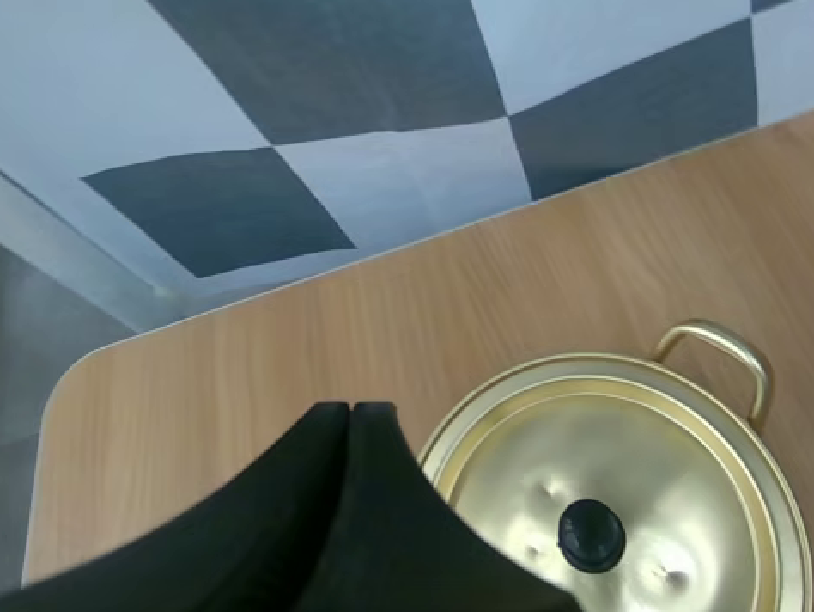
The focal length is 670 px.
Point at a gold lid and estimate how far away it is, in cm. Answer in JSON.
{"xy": [686, 561], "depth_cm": 27.4}
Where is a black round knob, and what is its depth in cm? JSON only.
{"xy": [591, 530], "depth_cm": 27.2}
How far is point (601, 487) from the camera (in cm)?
29.7
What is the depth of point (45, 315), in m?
1.631
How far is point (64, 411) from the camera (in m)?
0.497
